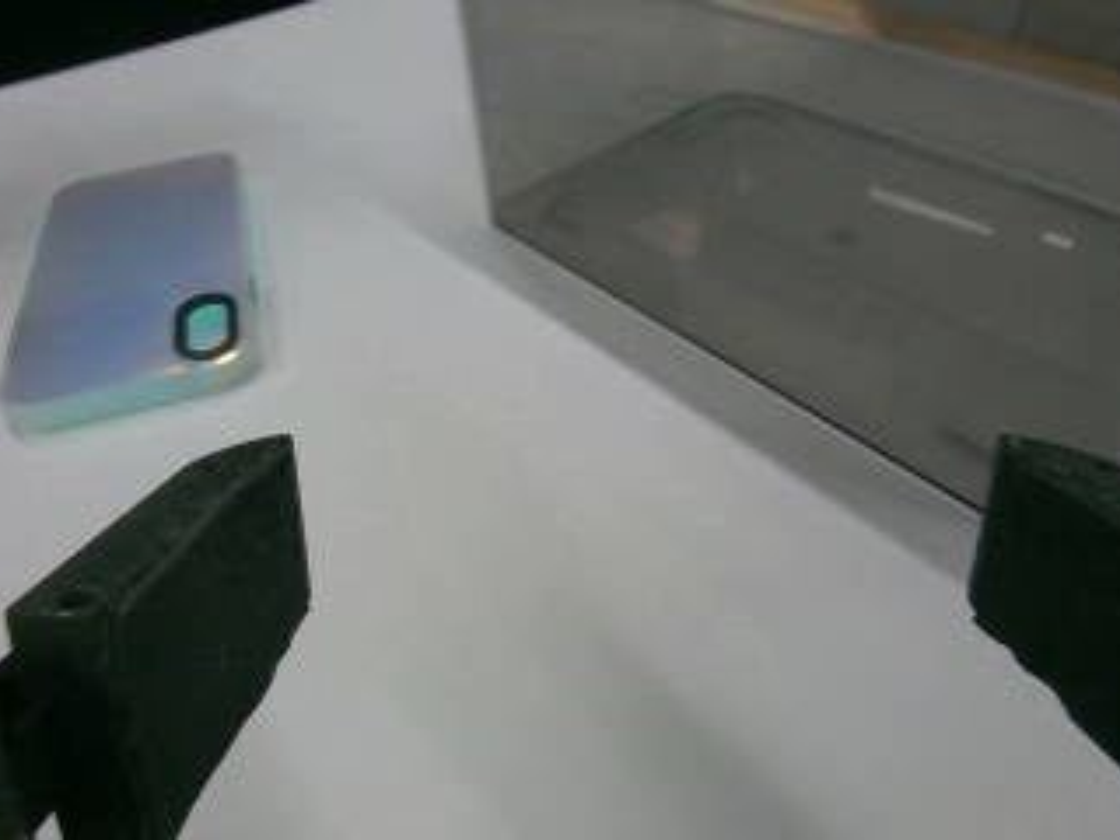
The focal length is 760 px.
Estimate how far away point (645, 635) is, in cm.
17.0
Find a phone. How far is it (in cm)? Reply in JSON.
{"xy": [131, 288], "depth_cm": 25.7}
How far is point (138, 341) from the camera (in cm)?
23.7
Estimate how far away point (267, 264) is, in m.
0.280
